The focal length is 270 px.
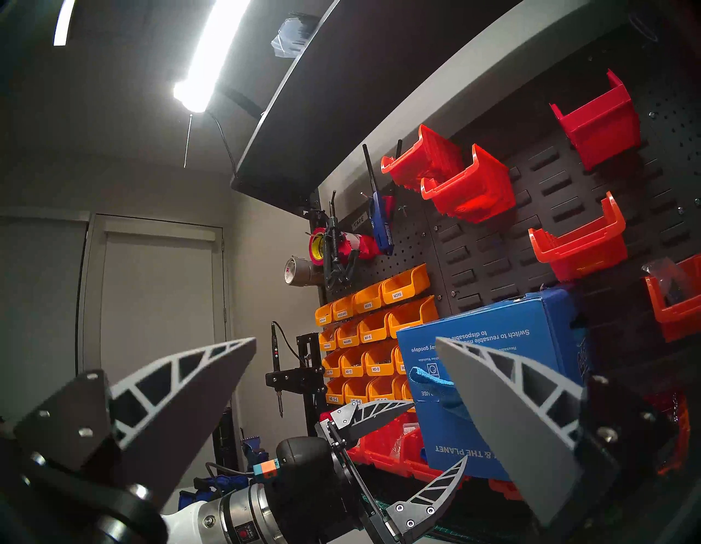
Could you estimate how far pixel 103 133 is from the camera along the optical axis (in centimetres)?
169.3

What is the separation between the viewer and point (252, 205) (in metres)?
1.998

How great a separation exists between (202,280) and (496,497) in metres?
2.380

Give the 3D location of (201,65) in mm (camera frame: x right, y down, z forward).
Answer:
(-391, -554, 621)

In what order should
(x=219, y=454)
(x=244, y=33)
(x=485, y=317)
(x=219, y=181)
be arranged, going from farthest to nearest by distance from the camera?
(x=219, y=181) → (x=244, y=33) → (x=219, y=454) → (x=485, y=317)

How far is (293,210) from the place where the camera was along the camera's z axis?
40.03 inches

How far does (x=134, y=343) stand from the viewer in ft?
5.709

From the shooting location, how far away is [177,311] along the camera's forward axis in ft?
6.574

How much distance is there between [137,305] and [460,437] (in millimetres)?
2313

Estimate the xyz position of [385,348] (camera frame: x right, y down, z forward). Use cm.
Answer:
(9.9, 19.5, 65.5)

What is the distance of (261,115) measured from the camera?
105.7 cm

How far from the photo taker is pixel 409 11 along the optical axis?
439mm

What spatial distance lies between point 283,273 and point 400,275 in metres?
0.995

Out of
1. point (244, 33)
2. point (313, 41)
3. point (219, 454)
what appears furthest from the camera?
point (244, 33)

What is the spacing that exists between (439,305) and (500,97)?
531mm

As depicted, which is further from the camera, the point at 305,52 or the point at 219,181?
the point at 219,181

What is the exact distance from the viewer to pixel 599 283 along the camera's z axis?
340mm

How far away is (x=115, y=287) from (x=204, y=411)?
2396 millimetres

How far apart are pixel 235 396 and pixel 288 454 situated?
2284 mm

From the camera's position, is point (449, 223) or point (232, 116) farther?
point (232, 116)

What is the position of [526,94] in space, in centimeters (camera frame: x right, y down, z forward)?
(34.6, -33.4, 43.5)

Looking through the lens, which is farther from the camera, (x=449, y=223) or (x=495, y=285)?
(x=449, y=223)

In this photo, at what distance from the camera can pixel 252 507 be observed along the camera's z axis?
0.594 feet
